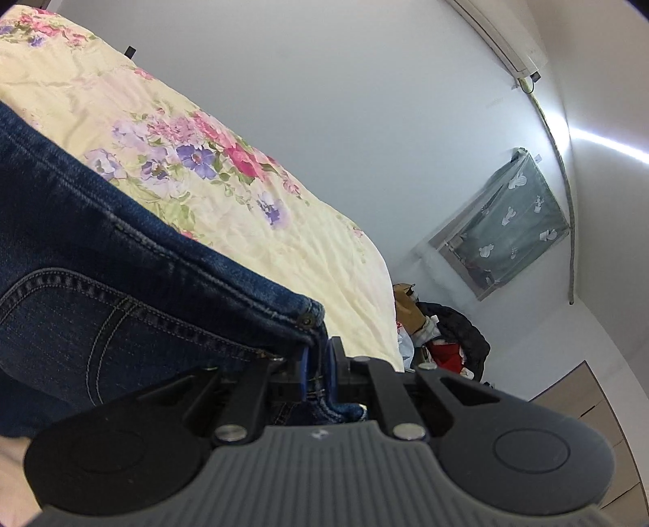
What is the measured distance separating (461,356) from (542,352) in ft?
3.554

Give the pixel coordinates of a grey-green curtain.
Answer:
(511, 219)

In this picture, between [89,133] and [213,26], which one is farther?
[213,26]

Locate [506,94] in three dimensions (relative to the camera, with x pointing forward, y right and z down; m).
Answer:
(1.475, 1.215, -1.176)

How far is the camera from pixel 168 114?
21.97 inches

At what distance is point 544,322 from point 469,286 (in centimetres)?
104.1

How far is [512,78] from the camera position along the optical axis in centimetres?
140.5

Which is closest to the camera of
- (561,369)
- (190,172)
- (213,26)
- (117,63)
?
(190,172)

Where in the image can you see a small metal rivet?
(307, 320)

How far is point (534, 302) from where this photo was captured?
2270 mm

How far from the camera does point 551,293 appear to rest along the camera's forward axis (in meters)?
2.213

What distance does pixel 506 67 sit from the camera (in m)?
1.365

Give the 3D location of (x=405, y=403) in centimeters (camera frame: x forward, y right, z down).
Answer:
(6.9, 2.1, 3.3)

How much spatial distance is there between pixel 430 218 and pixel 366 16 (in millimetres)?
1413

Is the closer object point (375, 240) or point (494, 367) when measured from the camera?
point (375, 240)

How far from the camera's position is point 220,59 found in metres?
1.447

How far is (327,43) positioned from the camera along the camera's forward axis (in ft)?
4.615

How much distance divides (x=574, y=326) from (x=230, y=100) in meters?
3.334

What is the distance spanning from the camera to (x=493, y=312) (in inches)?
91.91
